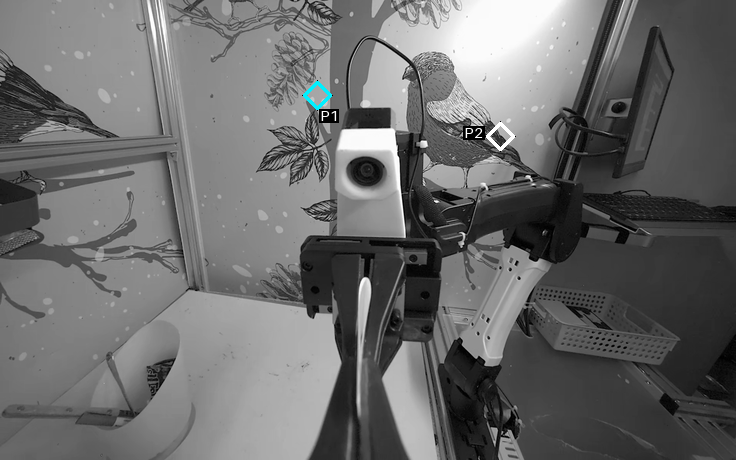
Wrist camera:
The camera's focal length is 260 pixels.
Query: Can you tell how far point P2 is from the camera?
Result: Around 25.7 in
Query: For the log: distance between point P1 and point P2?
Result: Around 18.6 in
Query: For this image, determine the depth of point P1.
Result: Around 25.7 in
